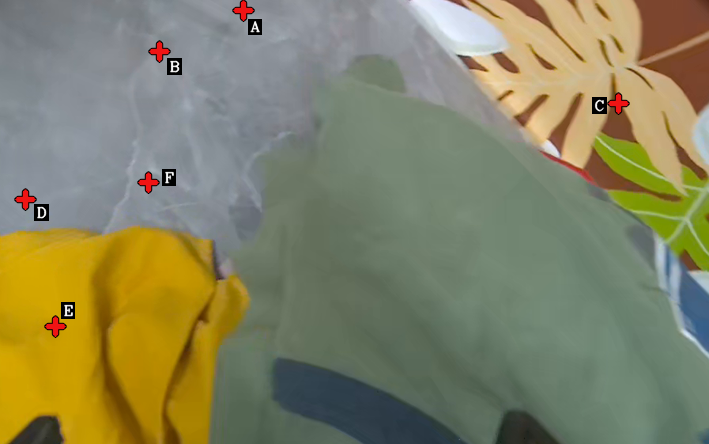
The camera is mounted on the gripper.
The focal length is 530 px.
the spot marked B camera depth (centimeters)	37.6
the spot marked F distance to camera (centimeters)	33.6
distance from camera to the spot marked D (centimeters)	29.2
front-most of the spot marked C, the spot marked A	spot marked A
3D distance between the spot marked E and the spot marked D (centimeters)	8.2
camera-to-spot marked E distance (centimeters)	25.7
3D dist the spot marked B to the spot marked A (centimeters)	9.7
